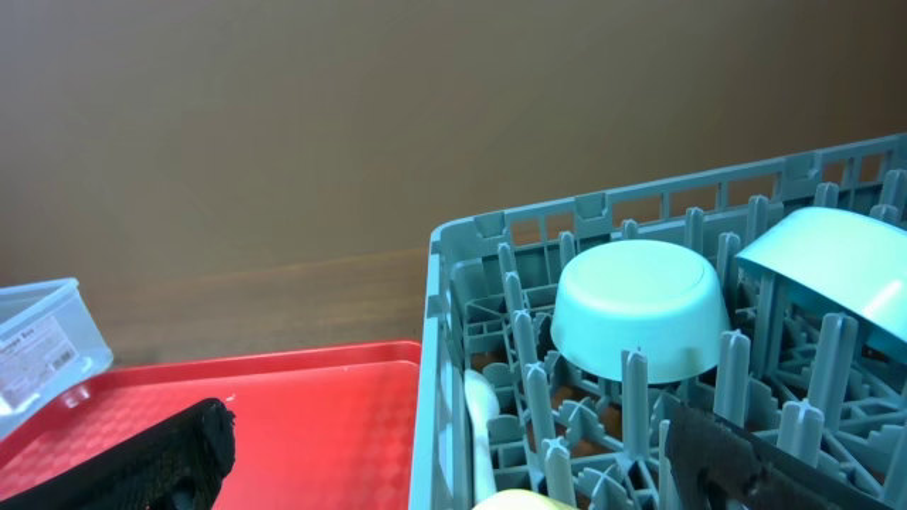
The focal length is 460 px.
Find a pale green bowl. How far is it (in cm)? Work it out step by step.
Pixel: (637, 310)
Edges: (556, 304), (726, 317)
Span in pixels = √((726 - 556)² + (317 - 304)²) = 170 px
True span ≈ 10.4 cm
Distance = focal length · true span / span in pixels = 460 · 10.4 / 170 = 28.1 cm
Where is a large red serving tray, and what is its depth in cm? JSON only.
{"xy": [257, 412], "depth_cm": 39.8}
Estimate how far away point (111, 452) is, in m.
0.068
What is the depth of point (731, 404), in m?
0.245
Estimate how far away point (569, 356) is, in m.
0.309
